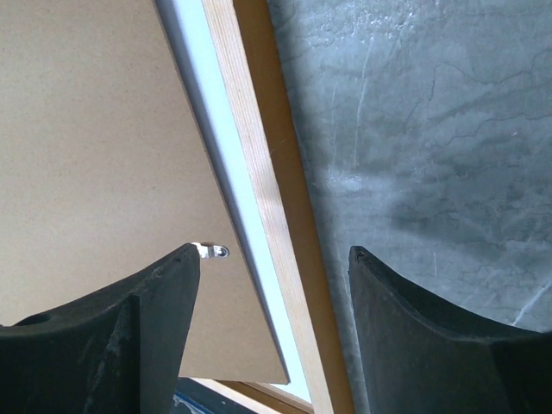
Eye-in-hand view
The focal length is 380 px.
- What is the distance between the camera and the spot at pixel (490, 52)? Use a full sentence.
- Relative to the camera, the spot at pixel (490, 52) sits at a depth of 11.1 cm.
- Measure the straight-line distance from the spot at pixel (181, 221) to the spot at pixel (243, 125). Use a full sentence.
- The distance from the spot at pixel (181, 221) to the spot at pixel (243, 125) is 8.4 cm.
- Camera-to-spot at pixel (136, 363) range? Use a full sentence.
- The spot at pixel (136, 363) is at a depth of 9.0 cm.
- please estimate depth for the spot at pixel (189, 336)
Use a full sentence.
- Seen from the camera, the spot at pixel (189, 336) lies at a depth of 26.1 cm.
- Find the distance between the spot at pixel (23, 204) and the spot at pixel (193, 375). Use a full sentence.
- The vector from the spot at pixel (23, 204) to the spot at pixel (193, 375) has a length of 17.2 cm.
